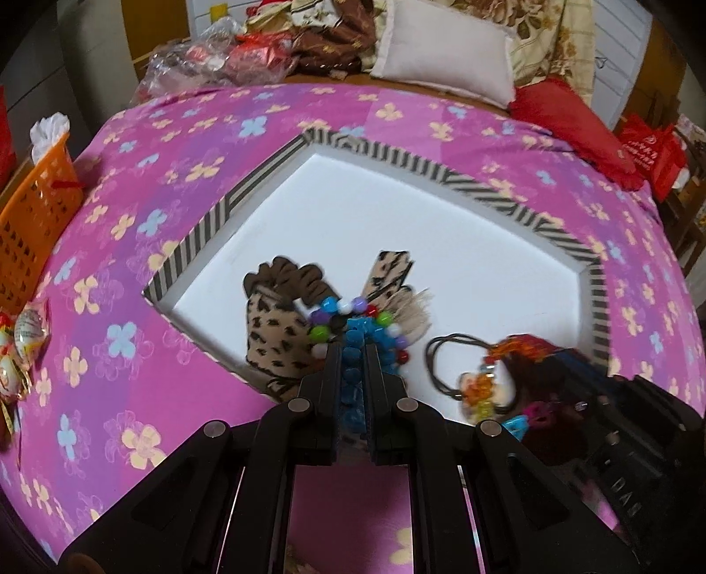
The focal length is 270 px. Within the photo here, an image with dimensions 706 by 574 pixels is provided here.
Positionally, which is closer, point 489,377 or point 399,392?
point 399,392

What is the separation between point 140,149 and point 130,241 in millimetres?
223

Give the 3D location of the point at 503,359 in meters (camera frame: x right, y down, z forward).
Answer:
(0.111, 0.051, 0.169)

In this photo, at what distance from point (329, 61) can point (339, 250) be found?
0.602 m

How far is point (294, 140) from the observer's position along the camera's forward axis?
231 millimetres

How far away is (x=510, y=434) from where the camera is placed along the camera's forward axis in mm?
60

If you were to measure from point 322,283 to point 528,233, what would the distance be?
20.3 centimetres

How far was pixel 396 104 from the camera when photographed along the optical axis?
36.2 cm

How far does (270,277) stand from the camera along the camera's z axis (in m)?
0.171

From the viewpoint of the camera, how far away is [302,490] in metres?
0.128

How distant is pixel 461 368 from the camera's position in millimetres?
167

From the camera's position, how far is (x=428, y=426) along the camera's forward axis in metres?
0.068

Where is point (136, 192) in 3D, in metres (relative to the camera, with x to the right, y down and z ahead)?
(-0.272, -0.123, 0.252)

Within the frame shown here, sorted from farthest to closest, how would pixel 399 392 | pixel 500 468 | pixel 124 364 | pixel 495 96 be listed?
pixel 495 96 → pixel 124 364 → pixel 399 392 → pixel 500 468

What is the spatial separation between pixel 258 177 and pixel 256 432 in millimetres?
208

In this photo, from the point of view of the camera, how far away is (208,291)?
18.7 cm

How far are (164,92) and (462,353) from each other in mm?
763

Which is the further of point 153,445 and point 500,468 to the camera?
point 153,445

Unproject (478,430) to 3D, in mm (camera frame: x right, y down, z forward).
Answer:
(38, 41, 65)

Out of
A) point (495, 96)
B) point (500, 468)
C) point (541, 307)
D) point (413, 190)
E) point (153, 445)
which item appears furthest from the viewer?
point (495, 96)

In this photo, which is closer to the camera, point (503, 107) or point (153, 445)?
point (153, 445)

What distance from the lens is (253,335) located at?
0.146 metres

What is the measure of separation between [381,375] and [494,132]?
43.2cm
